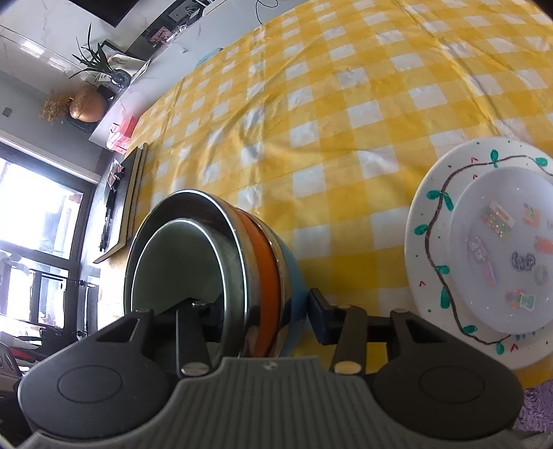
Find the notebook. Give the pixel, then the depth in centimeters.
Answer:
[133, 193], 42.2 centimeters

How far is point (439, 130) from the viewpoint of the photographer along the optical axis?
16.9cm

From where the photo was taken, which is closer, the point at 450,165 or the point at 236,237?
the point at 236,237

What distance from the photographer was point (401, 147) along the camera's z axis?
0.610 feet

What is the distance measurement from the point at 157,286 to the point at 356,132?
205mm

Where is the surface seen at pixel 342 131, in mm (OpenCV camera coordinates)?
(65, -94, 223)

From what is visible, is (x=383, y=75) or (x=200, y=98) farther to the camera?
(x=200, y=98)

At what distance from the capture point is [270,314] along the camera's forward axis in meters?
0.110

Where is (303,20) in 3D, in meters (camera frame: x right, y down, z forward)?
(0.051, -0.353, 0.322)

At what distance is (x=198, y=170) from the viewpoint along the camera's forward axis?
1.092ft

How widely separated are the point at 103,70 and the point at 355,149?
208.9cm

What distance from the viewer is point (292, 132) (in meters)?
0.258

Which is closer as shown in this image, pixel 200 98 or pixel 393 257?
pixel 393 257

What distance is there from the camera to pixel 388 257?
0.562 feet

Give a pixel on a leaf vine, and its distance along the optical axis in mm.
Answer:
(435, 217), 143 mm

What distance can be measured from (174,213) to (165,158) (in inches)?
12.09

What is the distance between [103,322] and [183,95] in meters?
0.484

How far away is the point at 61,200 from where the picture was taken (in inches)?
80.87

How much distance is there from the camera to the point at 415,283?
13.8cm

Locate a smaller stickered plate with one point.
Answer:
(501, 249)
